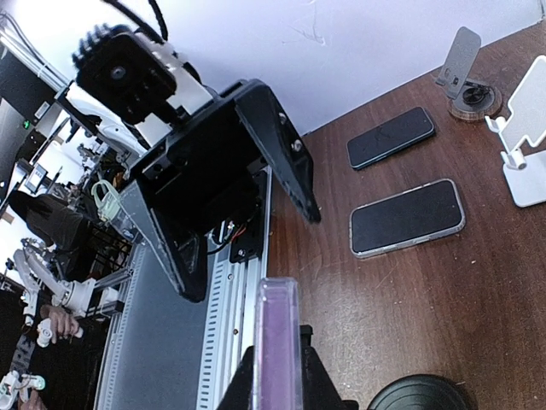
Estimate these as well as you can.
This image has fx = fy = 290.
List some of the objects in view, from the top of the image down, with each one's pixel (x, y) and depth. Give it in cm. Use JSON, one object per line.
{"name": "black round object", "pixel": [473, 96], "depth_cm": 35.2}
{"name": "black smartphone", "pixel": [415, 125], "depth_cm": 40.3}
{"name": "black smartphone", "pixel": [434, 210], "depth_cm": 31.3}
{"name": "black round object", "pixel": [422, 392], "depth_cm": 21.2}

